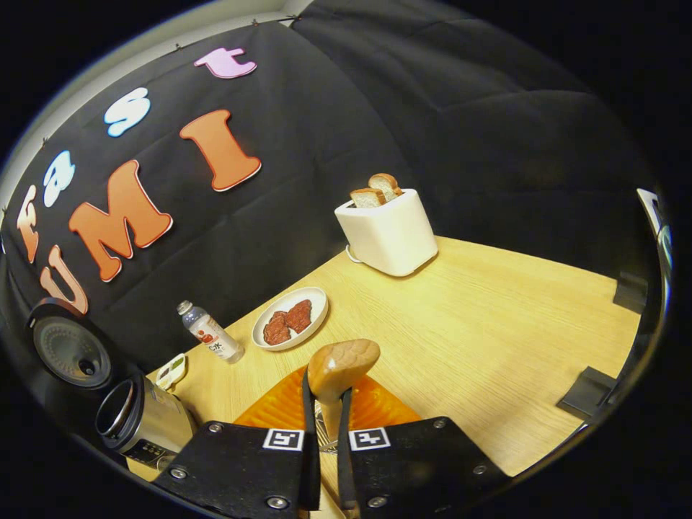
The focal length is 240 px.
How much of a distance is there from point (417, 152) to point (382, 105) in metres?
0.248

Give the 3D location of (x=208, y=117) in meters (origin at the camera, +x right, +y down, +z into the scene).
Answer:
(-0.417, -0.524, 0.492)

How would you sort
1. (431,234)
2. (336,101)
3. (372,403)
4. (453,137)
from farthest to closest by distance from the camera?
(336,101) → (453,137) → (431,234) → (372,403)

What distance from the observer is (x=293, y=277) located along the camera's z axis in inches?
29.17

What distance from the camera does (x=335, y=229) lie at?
763mm

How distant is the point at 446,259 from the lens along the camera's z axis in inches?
18.03

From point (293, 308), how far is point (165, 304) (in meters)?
0.467

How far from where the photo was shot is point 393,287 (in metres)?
0.468

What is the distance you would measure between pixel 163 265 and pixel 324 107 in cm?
81.5

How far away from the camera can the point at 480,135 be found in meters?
0.510

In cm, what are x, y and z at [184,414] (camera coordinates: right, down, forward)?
(-29.1, 33.2, 24.6)

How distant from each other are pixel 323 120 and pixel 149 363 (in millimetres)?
1256

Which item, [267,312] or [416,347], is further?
[267,312]

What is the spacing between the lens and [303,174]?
2.209ft

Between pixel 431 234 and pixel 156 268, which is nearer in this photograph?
pixel 431 234

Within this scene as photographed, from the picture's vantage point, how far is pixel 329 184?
2.352 ft

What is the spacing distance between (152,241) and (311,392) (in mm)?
720

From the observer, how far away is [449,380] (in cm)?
22.4

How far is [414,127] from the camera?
0.657 metres

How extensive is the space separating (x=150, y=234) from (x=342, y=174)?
66.8 cm

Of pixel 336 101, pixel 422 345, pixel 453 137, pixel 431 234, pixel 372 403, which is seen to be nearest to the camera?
pixel 372 403

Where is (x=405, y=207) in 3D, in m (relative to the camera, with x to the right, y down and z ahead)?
(0.110, -0.108, 0.400)
